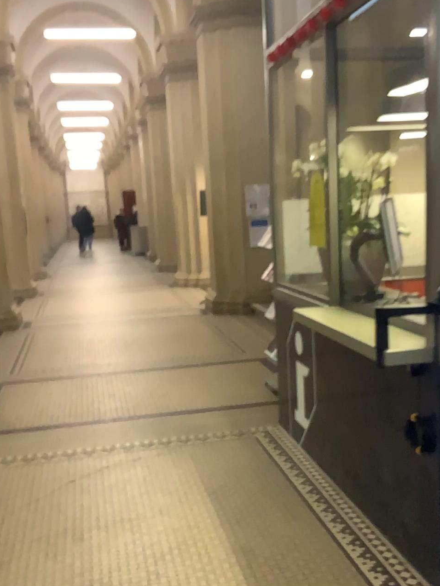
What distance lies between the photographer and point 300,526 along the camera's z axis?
3482mm

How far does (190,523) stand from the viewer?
141 inches

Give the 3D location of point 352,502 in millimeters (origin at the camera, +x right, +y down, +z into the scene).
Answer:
(669, 1056, 3670)

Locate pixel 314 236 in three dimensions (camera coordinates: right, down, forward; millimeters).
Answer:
(530, -315, 4148)

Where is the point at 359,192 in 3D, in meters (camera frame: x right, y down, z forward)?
(0.83, -0.60, 4.40)

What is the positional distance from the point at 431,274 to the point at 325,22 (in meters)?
1.63

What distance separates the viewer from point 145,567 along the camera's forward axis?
3150mm

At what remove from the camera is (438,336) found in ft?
8.83

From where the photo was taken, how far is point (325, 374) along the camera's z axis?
4.13m

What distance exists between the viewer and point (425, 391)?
2840 millimetres

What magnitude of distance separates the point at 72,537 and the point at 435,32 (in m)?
2.67

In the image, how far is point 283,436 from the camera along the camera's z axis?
485 cm

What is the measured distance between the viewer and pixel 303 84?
408 centimetres

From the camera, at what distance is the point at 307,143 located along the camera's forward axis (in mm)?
4100
